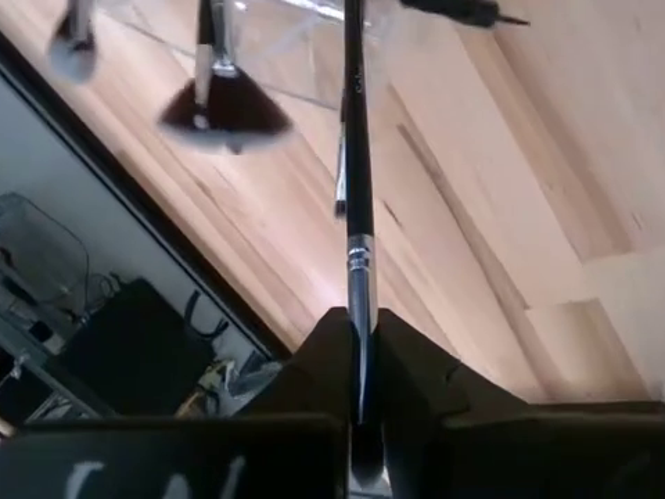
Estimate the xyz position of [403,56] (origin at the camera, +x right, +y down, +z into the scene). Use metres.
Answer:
(0.037, -0.100, 0.234)

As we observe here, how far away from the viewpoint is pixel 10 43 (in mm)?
347

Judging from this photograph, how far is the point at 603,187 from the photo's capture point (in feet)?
0.772

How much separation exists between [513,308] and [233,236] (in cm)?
23.0

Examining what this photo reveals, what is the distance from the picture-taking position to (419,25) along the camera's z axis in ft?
0.729

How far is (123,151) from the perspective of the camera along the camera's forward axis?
37.6 cm

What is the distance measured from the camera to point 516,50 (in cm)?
21.2

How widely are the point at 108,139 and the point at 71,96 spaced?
43 millimetres

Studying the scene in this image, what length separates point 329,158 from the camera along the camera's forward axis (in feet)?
0.969

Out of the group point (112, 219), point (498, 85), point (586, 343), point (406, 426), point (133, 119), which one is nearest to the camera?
point (406, 426)

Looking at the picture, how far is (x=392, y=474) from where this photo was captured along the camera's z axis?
83mm

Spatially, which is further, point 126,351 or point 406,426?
point 126,351

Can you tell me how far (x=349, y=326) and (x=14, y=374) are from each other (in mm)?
2700

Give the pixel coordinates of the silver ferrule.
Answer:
[356, 298]

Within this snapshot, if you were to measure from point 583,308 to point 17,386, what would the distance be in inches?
107.07

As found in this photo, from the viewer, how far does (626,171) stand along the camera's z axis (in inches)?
8.89

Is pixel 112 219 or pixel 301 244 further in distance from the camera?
pixel 112 219

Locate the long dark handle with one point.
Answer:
(353, 110)

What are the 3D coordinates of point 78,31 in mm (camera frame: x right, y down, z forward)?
(-98, -84, 169)
